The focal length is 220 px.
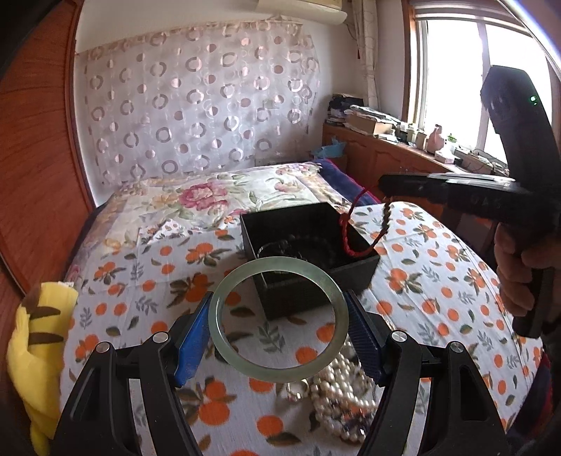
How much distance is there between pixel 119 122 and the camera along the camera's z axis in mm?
1307

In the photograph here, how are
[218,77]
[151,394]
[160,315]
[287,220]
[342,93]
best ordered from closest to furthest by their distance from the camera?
1. [151,394]
2. [160,315]
3. [287,220]
4. [218,77]
5. [342,93]

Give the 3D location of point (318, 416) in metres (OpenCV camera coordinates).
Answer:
(0.031, 0.146, 0.131)

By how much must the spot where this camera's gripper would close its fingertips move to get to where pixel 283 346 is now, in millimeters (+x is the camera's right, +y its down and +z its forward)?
(3, 69, 60)

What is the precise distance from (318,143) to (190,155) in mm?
1306

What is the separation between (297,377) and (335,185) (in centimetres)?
120.9

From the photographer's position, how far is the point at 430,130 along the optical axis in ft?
4.439

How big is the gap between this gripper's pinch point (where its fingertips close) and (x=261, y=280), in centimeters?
6.3

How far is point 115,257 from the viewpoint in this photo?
27.8 centimetres

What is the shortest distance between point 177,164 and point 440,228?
2031mm

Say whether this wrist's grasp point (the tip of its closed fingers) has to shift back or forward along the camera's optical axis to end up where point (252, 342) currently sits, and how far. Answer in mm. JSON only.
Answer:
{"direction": "forward", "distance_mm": 62}

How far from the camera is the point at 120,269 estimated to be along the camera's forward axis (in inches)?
10.19

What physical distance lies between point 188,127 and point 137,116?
506 mm

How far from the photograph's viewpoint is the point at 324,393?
14.1cm

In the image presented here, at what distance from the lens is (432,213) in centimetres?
115.1

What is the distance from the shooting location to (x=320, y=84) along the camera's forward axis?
5.753 feet

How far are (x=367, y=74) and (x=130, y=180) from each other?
249.5cm

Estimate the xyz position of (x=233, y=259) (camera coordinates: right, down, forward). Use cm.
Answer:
(-6.3, 2.8, 28.6)

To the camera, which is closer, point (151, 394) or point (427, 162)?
point (151, 394)

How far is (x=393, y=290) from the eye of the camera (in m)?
0.242

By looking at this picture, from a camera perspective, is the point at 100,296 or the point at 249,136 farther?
the point at 249,136

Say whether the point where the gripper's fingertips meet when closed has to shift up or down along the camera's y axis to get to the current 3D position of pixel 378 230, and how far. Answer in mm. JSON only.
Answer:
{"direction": "up", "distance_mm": 50}

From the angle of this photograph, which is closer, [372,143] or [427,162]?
[427,162]

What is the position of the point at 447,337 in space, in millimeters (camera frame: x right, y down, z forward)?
(198, 117, 177)

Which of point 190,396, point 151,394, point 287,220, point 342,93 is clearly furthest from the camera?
point 342,93

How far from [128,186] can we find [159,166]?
2.395 feet

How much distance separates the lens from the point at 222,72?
142.3 centimetres
